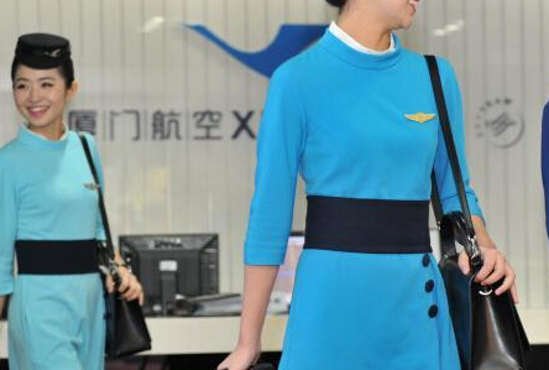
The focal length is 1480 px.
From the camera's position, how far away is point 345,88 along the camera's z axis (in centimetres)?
266

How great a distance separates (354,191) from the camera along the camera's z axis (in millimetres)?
2644

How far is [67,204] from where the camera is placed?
14.1 ft

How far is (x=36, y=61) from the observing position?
432cm

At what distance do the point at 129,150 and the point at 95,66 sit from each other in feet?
1.77

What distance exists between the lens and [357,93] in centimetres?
266

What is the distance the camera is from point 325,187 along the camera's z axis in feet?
8.72

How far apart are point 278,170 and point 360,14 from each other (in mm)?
325

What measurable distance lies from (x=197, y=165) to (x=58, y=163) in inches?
187

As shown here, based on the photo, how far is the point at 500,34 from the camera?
30.4ft

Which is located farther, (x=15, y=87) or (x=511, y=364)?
(x=15, y=87)

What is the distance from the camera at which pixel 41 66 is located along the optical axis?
4.32m

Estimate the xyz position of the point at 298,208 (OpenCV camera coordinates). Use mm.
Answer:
(154, 149, 9420)

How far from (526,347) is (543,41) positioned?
691 cm

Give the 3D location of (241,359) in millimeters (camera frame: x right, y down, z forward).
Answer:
(-58, 309, 2621)

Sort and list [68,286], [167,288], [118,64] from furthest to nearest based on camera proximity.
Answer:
[118,64], [167,288], [68,286]

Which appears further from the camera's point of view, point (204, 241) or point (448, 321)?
point (204, 241)

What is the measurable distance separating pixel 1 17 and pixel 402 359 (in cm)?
660

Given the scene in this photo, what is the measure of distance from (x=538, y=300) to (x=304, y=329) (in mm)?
6814

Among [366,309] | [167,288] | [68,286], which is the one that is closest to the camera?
[366,309]

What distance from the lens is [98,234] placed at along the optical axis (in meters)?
4.45

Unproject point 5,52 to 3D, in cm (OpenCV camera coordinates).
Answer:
(-158, -78, 886)
